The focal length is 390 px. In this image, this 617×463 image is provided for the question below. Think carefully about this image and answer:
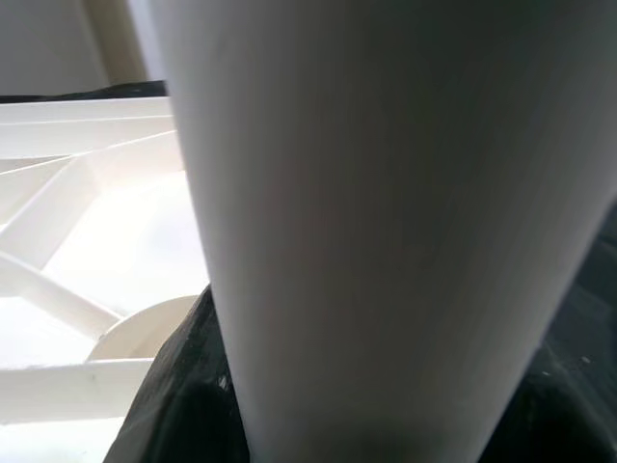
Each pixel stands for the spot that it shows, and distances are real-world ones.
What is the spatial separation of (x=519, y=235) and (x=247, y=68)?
0.135ft

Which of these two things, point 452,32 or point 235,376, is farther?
point 235,376

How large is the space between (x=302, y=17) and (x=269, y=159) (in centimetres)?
1.7

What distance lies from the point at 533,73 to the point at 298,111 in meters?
0.03

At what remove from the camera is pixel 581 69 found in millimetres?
44

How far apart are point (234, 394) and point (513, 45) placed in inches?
2.35

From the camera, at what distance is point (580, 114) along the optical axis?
0.153 feet

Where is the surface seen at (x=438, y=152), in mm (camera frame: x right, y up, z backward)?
(15, 9, -46)

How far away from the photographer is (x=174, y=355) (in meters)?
0.06

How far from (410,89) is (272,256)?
0.094ft

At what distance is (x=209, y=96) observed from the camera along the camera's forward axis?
50 mm

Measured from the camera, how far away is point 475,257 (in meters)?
0.05

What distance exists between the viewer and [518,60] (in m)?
0.04

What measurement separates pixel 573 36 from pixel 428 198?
0.074 ft

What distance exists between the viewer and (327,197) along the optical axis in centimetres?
5.0

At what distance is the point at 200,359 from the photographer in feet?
0.20

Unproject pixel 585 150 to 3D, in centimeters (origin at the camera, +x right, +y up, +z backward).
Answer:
(3.5, 1.0, -5.0)

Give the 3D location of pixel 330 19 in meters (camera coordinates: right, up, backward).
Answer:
(0.002, 0.022, -0.041)

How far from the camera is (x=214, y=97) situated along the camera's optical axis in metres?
0.05
